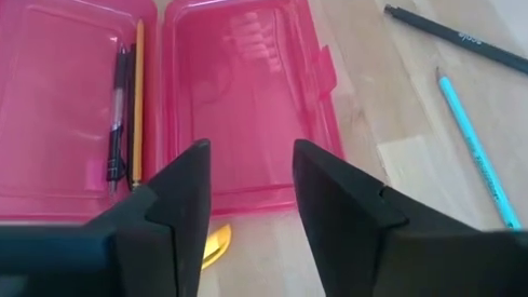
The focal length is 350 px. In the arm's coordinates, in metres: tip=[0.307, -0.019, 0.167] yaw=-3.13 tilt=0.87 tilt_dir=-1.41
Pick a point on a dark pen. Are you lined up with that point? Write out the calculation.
Dark pen: at (120, 113)
Where the gripper would land if it went straight down: (270, 238)
Error right in the image ≈ -0.126 m
Error up in the image ≈ 0.104 m
Image right, in the arm's axes = (cos(yaw), sin(yaw)) = (cos(-3.13), sin(-3.13)) = (-1.000, -0.012)
Image up, in the arm's axes = (-sin(yaw), cos(yaw)) = (0.012, -1.000)
Move = error right * image right + error up * image up = -0.126 * (-1.000, -0.012) + 0.104 * (0.012, -1.000) = (0.127, -0.102) m
Goal = tip + move = (0.307, -0.019) + (0.127, -0.102) = (0.434, -0.121) m
Length of the move = sqrt(0.127^2 + (-0.102)^2) = 0.163 m
Lined up (within 0.02 m)? 0.163 >= 0.02, so no
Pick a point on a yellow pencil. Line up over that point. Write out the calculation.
Yellow pencil: at (138, 102)
Where the gripper would land if it went straight down: (270, 238)
Error right in the image ≈ -0.111 m
Error up in the image ≈ 0.116 m
Image right, in the arm's axes = (cos(yaw), sin(yaw)) = (cos(-3.13), sin(-3.13)) = (-1.000, -0.012)
Image up, in the arm's axes = (-sin(yaw), cos(yaw)) = (0.012, -1.000)
Move = error right * image right + error up * image up = -0.111 * (-1.000, -0.012) + 0.116 * (0.012, -1.000) = (0.112, -0.115) m
Goal = tip + move = (0.307, -0.019) + (0.112, -0.115) = (0.419, -0.134) m
Length of the move = sqrt(0.112^2 + (-0.115)^2) = 0.161 m
Lined up before moving (within 0.02 m)? 0.161 >= 0.02, so no
